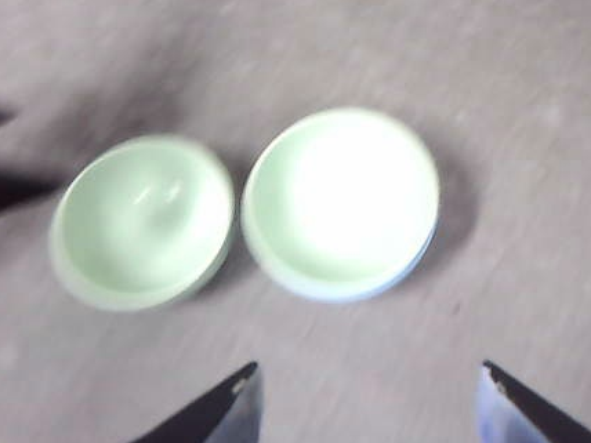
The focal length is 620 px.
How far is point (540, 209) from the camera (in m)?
0.479
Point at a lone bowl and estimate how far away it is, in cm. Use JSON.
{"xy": [141, 221], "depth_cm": 51.8}
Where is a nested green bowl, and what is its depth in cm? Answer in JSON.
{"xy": [340, 202], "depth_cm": 50.1}
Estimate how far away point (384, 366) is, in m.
0.456
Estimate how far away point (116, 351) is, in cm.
48.6
